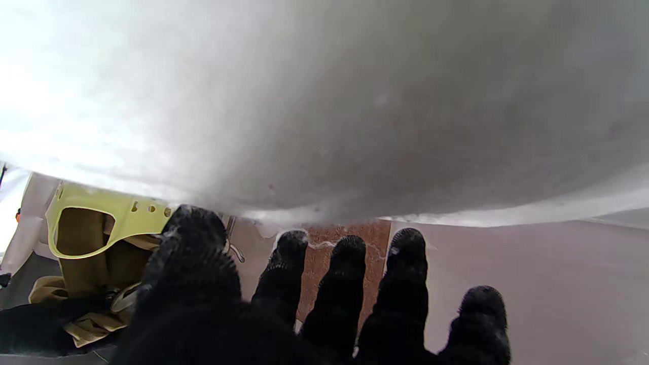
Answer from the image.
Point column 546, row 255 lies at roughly 37.4 cm from the camera.
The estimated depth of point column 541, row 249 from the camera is 37.7 cm.
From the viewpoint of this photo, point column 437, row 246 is 41.8 cm away.
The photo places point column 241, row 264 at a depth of 53.6 cm.
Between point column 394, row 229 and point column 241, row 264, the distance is 29.7 cm.
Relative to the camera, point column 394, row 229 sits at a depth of 44.5 cm.
